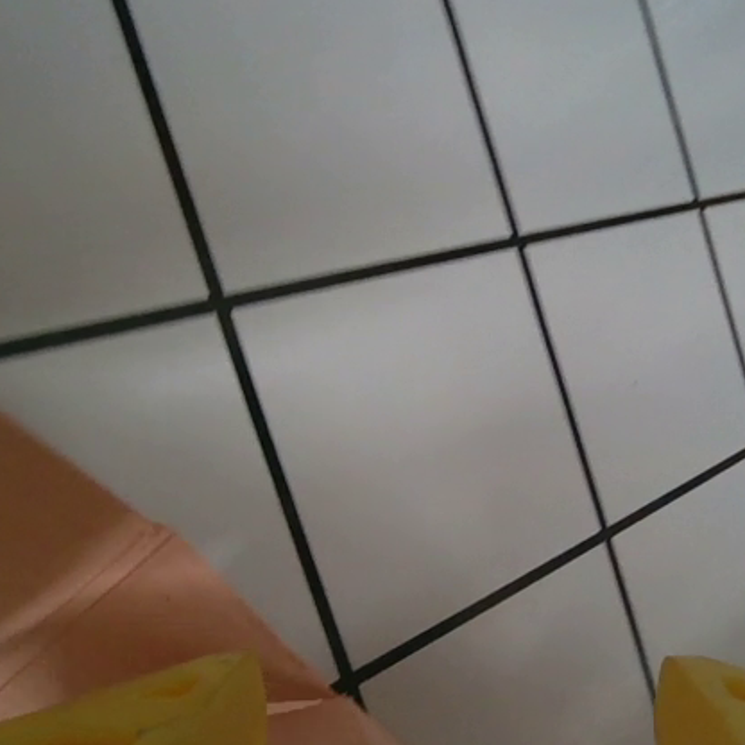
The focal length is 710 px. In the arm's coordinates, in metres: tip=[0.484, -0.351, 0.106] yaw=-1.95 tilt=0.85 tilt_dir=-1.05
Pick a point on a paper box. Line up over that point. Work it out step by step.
Paper box: at (33, 591)
Spot straight below the gripper: (237, 628)
Gap right in the image ≈ -0.044 m
Gap up in the image ≈ 0.010 m
Image right, in the arm's axes = (cos(yaw), sin(yaw)) = (cos(-1.95), sin(-1.95)) = (-0.370, -0.929)
Image up, in the arm's axes = (-sin(yaw), cos(yaw)) = (0.929, -0.370)
Move = gap right × image right + gap up × image up = -0.044 × (-0.370, -0.929) + 0.010 × (0.929, -0.370) = (0.026, 0.037) m
Target = tip + move = (0.484, -0.351) + (0.026, 0.037) = (0.510, -0.314) m
Distance to move = √(0.026² + 0.037²) = 0.045 m
Already lined up (within 0.02 m)? 0.045 ≥ 0.02, so no
